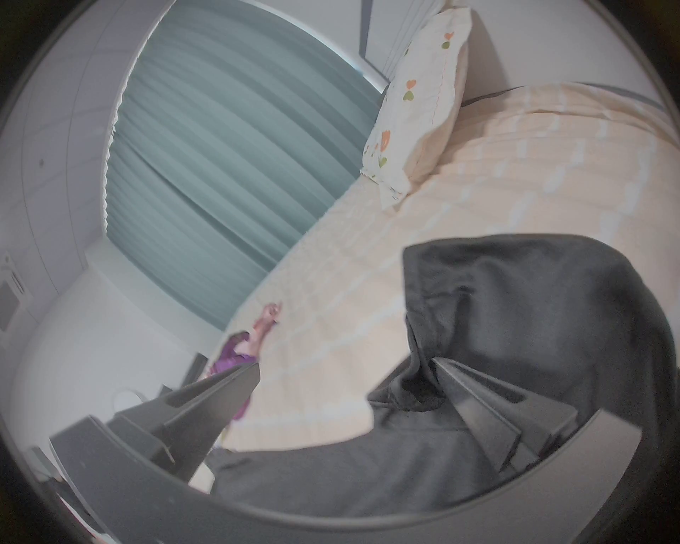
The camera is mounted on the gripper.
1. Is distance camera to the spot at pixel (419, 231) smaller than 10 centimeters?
No
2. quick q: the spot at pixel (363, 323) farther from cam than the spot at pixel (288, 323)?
No
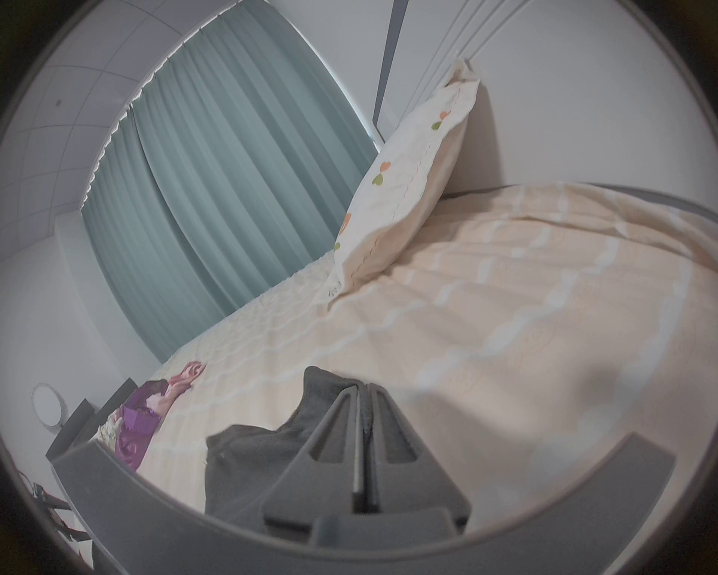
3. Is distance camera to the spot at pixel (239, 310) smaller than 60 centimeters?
No
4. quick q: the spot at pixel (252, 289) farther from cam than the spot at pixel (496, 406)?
Yes
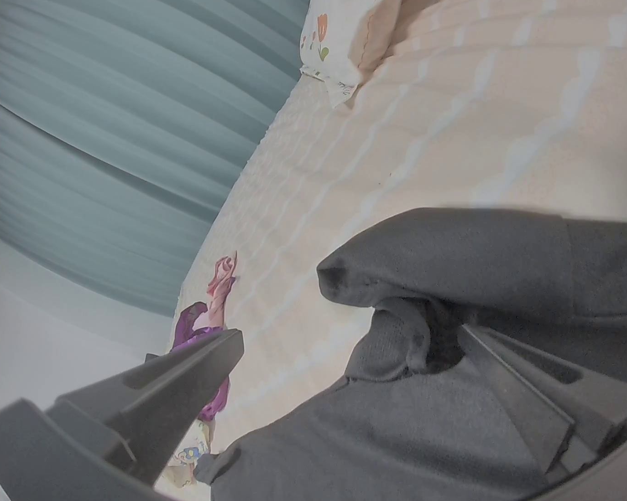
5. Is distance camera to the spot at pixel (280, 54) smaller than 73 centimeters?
No
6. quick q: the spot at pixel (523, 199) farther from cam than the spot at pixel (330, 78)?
No
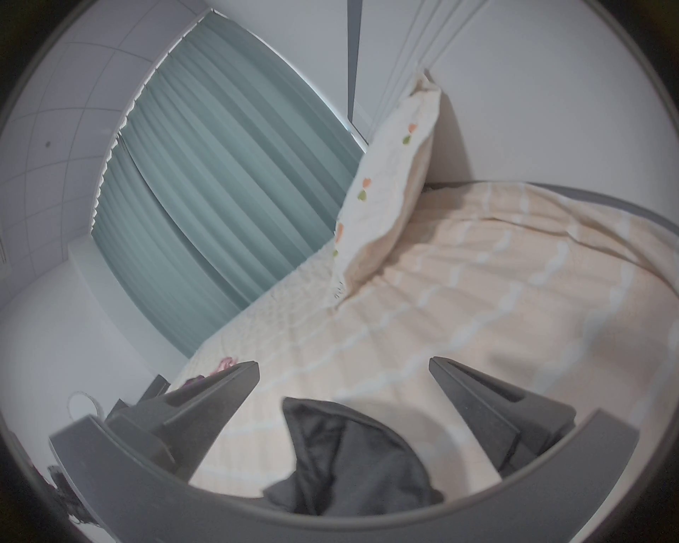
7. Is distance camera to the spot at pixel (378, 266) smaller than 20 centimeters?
No
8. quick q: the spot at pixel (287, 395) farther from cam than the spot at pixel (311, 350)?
No
